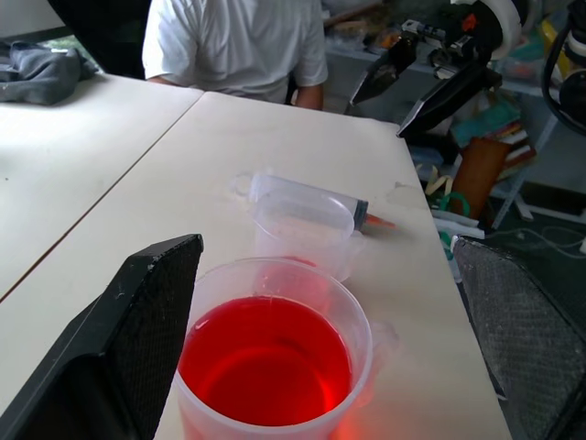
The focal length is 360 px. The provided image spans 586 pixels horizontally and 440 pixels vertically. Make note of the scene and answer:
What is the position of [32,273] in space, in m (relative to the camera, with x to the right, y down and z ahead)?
(-0.216, 0.041, 0.293)

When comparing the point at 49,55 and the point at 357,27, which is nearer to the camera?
the point at 49,55

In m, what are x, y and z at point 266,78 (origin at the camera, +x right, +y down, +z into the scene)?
(-0.076, -0.405, 1.001)

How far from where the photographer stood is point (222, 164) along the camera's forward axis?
47.4 centimetres

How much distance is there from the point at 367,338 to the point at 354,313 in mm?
17

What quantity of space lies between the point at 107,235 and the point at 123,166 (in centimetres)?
13.0

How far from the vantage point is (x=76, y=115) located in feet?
1.721

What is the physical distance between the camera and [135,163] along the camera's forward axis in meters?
0.450

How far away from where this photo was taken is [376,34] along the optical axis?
54.72 inches

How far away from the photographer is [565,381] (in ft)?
0.205

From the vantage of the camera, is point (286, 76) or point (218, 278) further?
point (286, 76)

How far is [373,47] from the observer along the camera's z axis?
1.397 m

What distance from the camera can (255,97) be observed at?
1.014m

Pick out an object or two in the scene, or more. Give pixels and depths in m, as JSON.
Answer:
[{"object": "white shirt", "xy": [239, 47], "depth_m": 0.917}]

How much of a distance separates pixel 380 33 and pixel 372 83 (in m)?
1.280

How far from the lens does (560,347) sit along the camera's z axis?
63 mm

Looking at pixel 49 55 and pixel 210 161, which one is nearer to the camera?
pixel 210 161

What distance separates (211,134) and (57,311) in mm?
345
